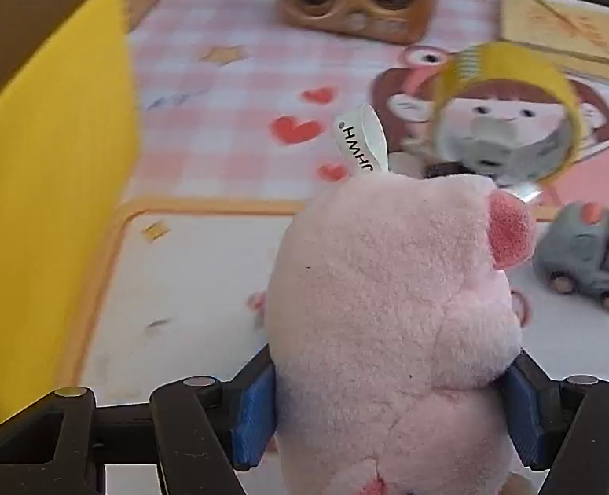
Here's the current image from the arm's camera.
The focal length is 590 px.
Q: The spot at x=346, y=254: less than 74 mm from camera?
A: no
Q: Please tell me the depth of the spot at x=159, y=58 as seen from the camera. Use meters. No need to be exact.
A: 0.45 m
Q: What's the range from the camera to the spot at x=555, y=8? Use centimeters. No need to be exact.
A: 53 cm
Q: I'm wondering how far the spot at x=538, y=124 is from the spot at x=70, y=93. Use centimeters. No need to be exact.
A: 31 cm
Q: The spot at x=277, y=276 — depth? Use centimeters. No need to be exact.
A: 14 cm
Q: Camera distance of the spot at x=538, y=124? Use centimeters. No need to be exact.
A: 39 cm
